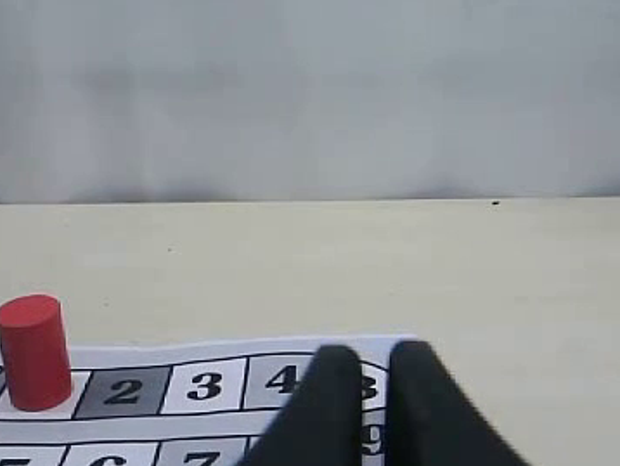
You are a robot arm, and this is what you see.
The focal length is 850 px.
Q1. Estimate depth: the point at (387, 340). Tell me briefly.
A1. Estimated at 538 mm.

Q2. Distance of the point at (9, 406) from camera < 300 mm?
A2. nope

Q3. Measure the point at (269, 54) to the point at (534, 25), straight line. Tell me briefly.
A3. Approximately 209 mm.

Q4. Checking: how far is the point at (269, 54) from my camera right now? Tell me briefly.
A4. 675 mm or so.

